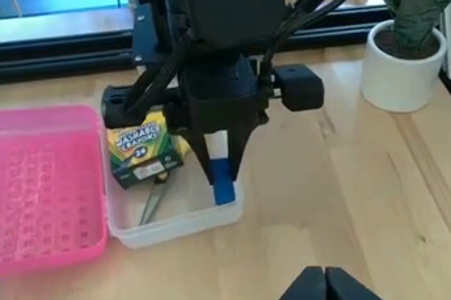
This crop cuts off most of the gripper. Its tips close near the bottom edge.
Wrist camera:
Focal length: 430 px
right of the claw: the crayon box at (142, 151)? (Y/N) N
The crayon box at (142, 151): still ahead of the fingertips after they advance 63 cm in the direction they face? (Y/N) N
